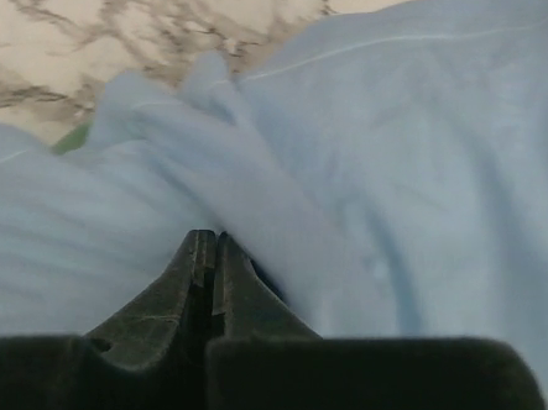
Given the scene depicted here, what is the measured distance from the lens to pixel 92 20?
0.356m

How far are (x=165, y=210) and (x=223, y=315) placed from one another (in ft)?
0.275

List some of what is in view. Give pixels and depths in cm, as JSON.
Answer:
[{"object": "pillowcase", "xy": [452, 98], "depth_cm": 18.3}]

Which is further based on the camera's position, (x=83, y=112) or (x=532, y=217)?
(x=83, y=112)

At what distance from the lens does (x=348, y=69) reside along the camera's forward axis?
18.8 cm

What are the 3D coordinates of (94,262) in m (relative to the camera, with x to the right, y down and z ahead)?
(-0.056, 0.018, 0.164)

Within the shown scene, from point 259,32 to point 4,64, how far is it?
0.179 m

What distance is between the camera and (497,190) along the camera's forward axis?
0.177m

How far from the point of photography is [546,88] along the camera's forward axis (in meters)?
0.185

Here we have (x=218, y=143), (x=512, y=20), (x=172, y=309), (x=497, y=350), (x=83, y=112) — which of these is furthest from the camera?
(x=83, y=112)

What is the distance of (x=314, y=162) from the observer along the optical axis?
171 mm

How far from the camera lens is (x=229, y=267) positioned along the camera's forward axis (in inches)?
4.41

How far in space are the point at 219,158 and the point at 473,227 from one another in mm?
84

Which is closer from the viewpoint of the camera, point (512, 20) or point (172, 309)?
point (172, 309)

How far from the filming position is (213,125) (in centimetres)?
17.0

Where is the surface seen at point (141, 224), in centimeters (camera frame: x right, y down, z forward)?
(-4.2, 0.6, 16.6)

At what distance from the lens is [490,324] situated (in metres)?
0.173

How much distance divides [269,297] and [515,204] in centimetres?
11.2
